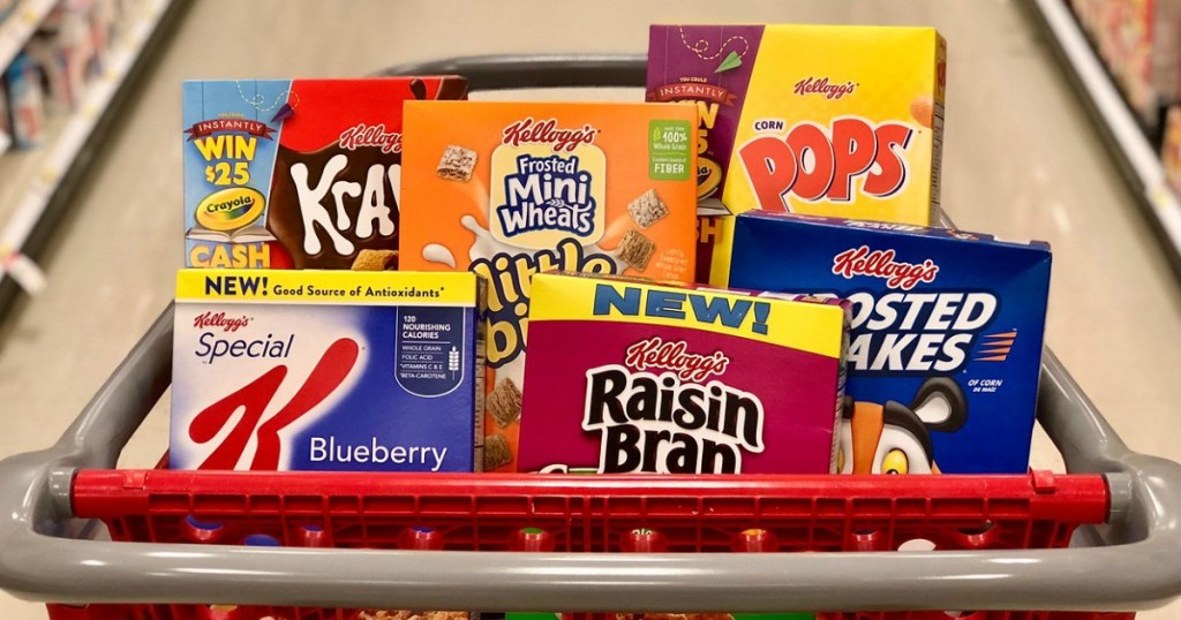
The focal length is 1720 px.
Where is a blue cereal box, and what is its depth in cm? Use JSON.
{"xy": [917, 334], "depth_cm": 107.5}
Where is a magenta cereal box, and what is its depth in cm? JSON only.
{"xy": [681, 379], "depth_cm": 105.3}
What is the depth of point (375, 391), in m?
1.077
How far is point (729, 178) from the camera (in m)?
1.237
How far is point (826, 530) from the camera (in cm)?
99.9
